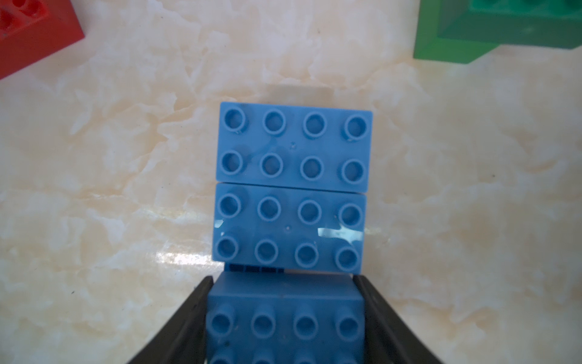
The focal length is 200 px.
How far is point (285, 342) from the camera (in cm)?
7.7
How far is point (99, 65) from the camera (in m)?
0.125
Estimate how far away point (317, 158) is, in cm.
8.0
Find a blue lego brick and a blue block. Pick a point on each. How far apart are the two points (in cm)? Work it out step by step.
Blue lego brick: pixel (296, 147), depth ≈ 8.3 cm
Blue block: pixel (277, 228), depth ≈ 8.3 cm
Gap in the image plane ≈ 3.1 cm
Depth gap = 8.3 - 8.3 = 0.0 cm
Straight-line distance = √(gap in the image plane² + depth gap²) = √(3.1² + 0.0²) = 3.1 cm
